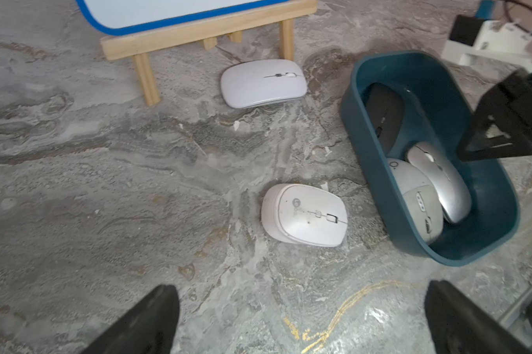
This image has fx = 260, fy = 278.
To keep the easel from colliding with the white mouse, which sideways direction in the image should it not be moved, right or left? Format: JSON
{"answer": "right"}
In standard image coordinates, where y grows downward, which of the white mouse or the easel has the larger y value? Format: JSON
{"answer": "the white mouse"}
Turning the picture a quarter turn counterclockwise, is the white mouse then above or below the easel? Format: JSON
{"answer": "above"}
